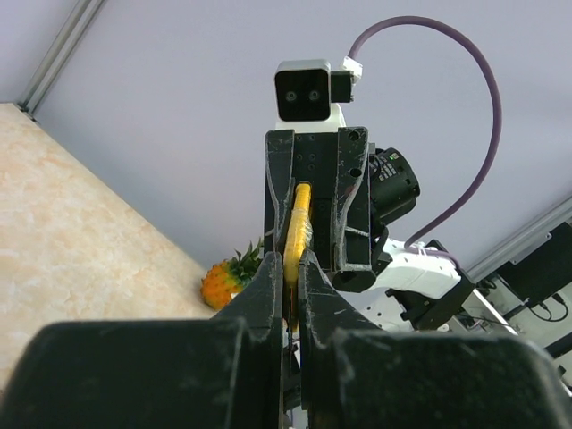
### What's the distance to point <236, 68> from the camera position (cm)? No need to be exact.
The camera is 75 centimeters from point <236, 68>.

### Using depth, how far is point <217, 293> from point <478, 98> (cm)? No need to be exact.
Just about 68 centimeters.

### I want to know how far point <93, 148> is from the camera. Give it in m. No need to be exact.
Depth: 0.83 meters.

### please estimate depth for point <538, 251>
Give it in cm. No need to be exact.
It's about 94 centimeters away.

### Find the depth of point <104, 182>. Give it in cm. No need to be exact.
Looks like 79 centimeters.

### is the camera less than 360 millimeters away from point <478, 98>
Nope.

